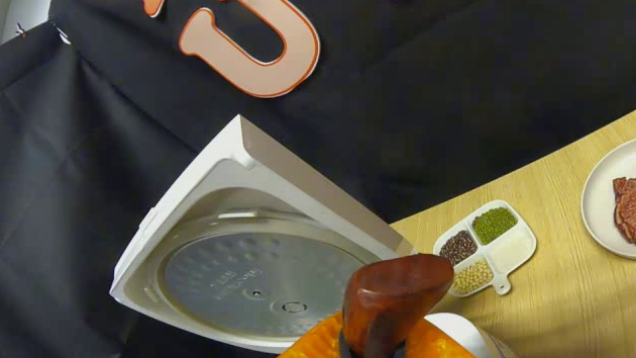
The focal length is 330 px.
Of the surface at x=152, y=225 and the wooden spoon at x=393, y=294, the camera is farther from the surface at x=152, y=225.
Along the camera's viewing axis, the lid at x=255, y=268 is 8.8 inches out.
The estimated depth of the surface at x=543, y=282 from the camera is 13.8 inches.
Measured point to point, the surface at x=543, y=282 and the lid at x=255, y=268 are 15.2 inches apart.
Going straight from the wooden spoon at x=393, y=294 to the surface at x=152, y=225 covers 7.0 inches.
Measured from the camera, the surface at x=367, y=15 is 19.0 inches away.
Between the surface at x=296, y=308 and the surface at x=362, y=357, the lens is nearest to the surface at x=362, y=357.
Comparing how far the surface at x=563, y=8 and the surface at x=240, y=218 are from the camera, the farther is the surface at x=563, y=8.
